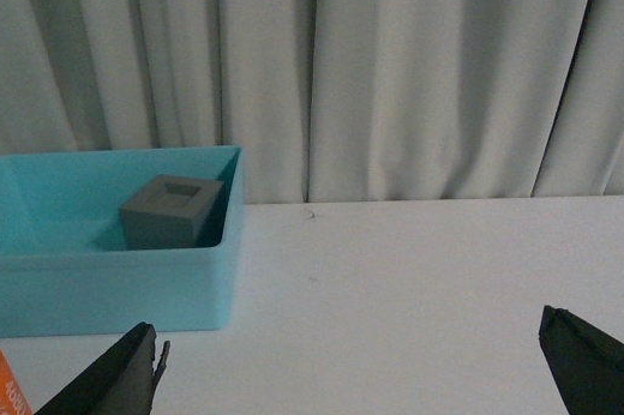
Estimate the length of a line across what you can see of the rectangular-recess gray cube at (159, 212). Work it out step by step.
Physical size ≈ 9.7 cm
Edges: (120, 212), (210, 212)
Apparent size = 210 − 120 = 90 px
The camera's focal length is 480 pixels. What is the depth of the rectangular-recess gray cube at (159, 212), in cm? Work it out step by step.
Distance from the camera = focal length × physical size ÷ apparent size = 480 × 9.7 ÷ 90 = 51.7 cm
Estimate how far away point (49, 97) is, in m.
0.602
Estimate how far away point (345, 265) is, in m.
0.565
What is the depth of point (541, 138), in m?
0.635
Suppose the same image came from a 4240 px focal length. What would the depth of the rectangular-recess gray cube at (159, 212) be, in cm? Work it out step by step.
Distance from the camera = focal length × physical size ÷ apparent size = 4240 × 9.7 ÷ 90 = 457.0 cm
